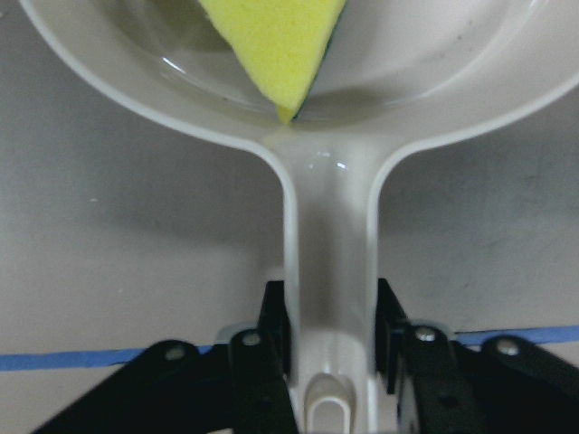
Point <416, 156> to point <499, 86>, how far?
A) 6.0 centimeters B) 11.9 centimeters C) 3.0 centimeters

A)

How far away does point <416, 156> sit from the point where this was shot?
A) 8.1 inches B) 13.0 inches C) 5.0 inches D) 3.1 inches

A)

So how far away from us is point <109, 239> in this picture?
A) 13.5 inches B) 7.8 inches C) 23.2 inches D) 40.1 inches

B)

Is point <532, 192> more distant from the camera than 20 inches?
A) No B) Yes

A)

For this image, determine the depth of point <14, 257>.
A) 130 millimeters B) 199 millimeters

B)

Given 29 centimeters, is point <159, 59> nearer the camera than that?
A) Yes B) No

A)

